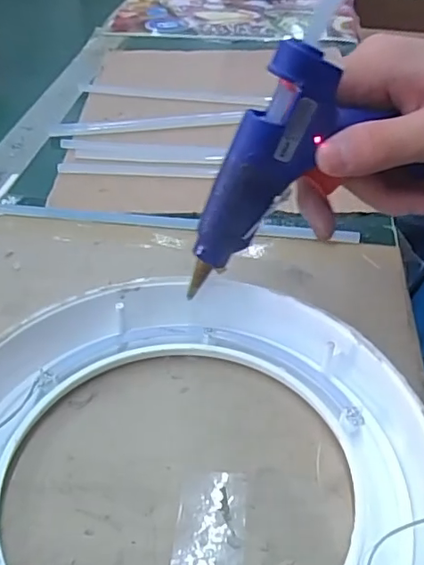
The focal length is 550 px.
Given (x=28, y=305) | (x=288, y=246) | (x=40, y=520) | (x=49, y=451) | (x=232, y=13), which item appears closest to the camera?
(x=40, y=520)

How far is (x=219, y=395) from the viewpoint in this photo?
0.942 feet

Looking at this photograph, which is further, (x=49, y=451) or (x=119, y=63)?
(x=119, y=63)

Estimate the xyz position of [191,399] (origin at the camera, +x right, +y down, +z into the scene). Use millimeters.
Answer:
(-11, 62, 285)

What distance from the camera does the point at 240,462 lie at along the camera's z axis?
257 mm

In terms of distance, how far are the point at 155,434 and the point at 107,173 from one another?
256mm

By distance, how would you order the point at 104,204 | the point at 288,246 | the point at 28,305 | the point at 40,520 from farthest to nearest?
1. the point at 104,204
2. the point at 288,246
3. the point at 28,305
4. the point at 40,520

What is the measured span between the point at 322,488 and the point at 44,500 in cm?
12.5

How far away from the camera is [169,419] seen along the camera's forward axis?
0.276 meters

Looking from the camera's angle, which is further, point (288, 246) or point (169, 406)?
point (288, 246)

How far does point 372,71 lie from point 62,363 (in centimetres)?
20.5

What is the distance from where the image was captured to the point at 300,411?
10.98 inches

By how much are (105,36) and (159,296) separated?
0.572 metres

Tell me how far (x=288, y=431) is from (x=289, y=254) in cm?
14.4

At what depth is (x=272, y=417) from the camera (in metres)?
0.277

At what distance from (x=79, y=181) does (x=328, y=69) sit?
0.258 meters

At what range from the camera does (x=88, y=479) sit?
0.248 metres

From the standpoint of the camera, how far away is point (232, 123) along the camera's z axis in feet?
1.762

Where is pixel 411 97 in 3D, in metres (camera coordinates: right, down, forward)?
(0.091, -0.084, 0.261)

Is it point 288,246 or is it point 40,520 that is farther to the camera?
point 288,246

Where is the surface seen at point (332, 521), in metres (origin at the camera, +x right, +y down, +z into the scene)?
(0.052, 0.105, 0.235)

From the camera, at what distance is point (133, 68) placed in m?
0.708

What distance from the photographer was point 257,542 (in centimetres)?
22.7
